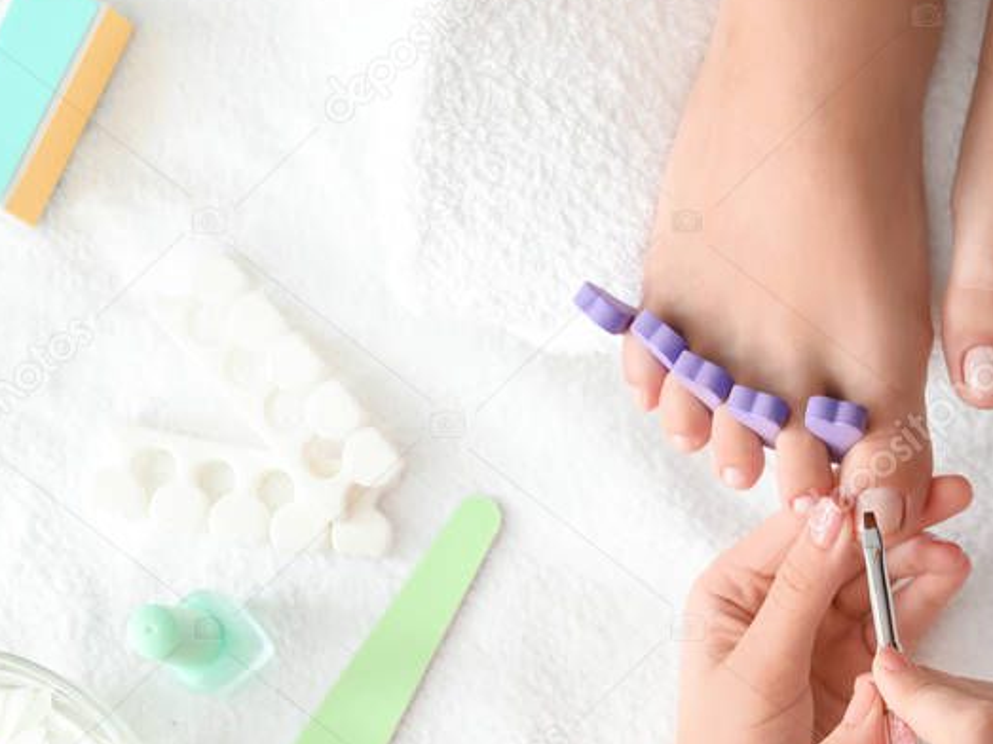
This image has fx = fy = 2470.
- The white foam toe separator at 289,420 is how far from the camera?
Options: 0.822 m | 1.326 m | 0.509 m
- 0.822 m
- The teal nail polish bottle is how far from the camera?
Options: 0.809 m | 1.716 m
- 0.809 m
- Point 21,627 is how far from the camera?
Options: 0.150 m | 0.467 m | 0.265 m | 0.824 m
- 0.824 m
- Point 206,164 is how far from the camera?
Options: 1.211 m | 0.838 m
- 0.838 m
- Point 648,513 is how far from the camera?
Options: 0.818 m | 0.576 m
- 0.818 m
